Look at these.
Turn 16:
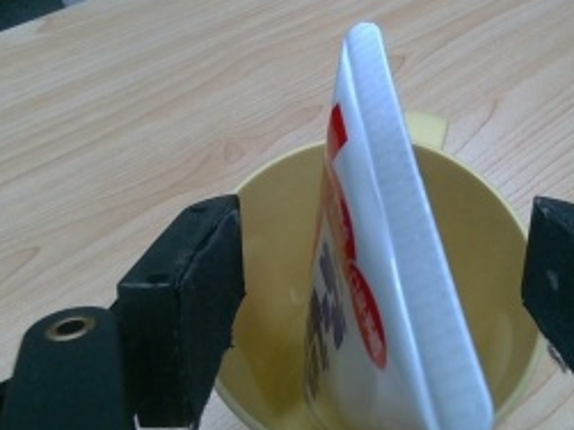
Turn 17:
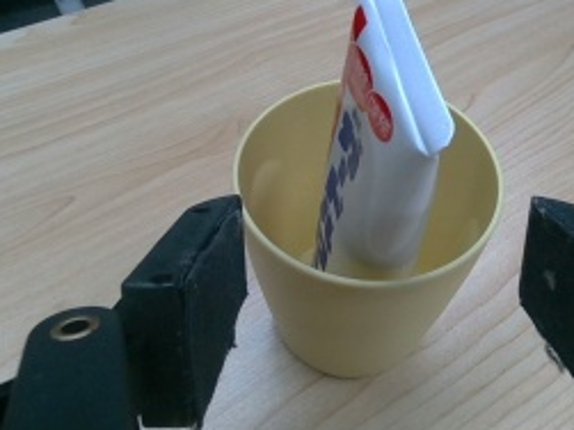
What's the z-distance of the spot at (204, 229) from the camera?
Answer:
9 cm
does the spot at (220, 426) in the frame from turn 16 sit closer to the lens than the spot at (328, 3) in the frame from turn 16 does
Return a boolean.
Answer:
true
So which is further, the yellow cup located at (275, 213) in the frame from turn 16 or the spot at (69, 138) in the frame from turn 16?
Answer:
the spot at (69, 138) in the frame from turn 16
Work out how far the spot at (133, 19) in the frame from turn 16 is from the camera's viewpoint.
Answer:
34 cm
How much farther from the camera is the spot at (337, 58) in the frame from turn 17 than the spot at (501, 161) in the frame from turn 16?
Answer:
9 cm
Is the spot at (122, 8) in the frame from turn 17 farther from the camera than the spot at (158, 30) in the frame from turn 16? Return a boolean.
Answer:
true
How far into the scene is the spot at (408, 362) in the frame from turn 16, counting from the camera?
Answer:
5 cm
